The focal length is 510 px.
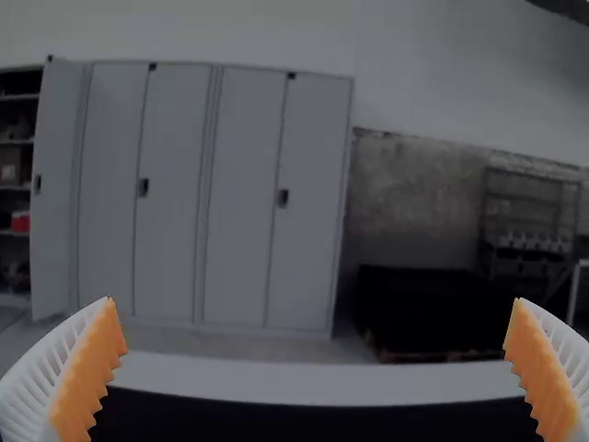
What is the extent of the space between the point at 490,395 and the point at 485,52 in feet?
11.586

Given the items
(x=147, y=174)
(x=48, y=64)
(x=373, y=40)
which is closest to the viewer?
(x=48, y=64)

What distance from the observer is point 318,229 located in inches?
129.93

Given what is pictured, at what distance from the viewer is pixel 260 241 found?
3.289 metres

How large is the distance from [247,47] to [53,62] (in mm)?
1434

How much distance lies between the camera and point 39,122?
275.1cm

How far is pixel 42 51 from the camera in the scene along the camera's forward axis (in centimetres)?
321.0

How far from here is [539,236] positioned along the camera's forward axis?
161.75 inches

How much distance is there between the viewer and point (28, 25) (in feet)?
10.354

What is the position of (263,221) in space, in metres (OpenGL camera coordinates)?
(-0.372, 0.055, -3.277)

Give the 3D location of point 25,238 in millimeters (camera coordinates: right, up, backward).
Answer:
(-2341, -63, -3363)

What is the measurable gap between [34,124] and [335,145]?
7.697 feet

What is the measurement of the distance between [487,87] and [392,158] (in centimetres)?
104.3

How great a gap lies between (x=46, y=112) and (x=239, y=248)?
1.641 meters

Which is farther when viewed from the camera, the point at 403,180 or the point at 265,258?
the point at 403,180

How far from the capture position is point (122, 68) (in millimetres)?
3142

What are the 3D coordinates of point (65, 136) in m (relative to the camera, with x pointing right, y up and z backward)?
(-1.786, 0.652, -3.073)

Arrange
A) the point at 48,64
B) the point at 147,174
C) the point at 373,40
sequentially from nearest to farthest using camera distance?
1. the point at 48,64
2. the point at 147,174
3. the point at 373,40

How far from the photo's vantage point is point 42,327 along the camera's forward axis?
9.646 feet

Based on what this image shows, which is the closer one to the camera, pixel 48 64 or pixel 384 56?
pixel 48 64

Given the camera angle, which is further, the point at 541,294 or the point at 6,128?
the point at 541,294

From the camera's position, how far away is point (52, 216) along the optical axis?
3050mm

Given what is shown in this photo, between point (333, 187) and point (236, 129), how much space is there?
737 millimetres
